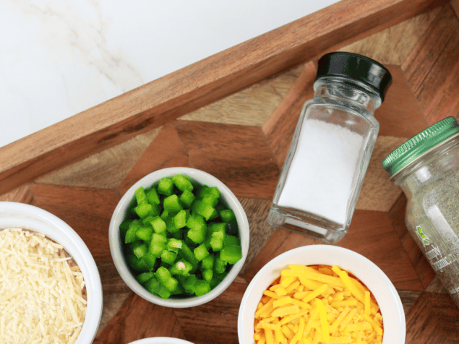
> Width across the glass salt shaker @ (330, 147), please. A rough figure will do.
roughly 4 cm
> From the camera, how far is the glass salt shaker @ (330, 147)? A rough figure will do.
Close to 38 cm.
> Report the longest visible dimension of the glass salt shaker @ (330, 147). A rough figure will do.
That's around 10 cm.
